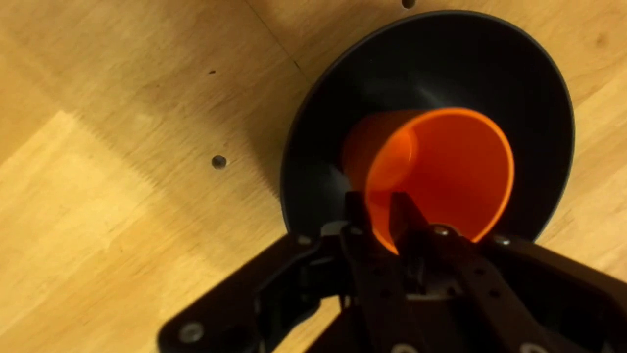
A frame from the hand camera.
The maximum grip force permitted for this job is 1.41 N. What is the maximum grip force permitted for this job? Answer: 1.41 N
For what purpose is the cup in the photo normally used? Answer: Holding drinks
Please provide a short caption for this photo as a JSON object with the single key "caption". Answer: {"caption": "An orange cup lying in a black bowl on a wooden surface, with a black gripper in front"}
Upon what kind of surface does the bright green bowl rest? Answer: The bowl is black rather than bright green, and it rests on a wooden surface.
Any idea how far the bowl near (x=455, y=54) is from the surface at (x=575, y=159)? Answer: I'd say 16 cm.
